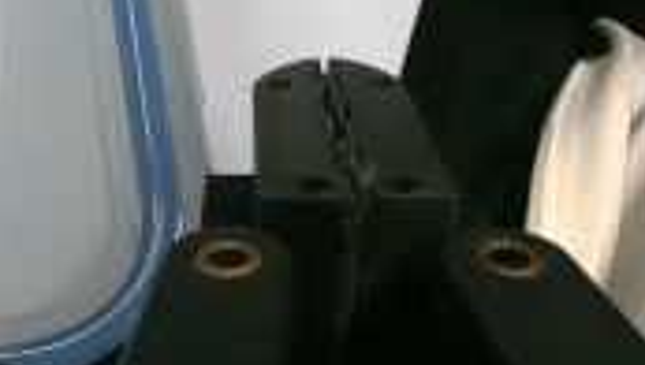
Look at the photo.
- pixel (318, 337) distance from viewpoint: 8.4 centimetres
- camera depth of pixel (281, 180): 8.3 centimetres
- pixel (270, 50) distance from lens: 18.2 centimetres
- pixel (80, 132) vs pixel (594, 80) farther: pixel (594, 80)
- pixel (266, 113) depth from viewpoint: 9.7 centimetres
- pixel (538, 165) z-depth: 21.1 centimetres
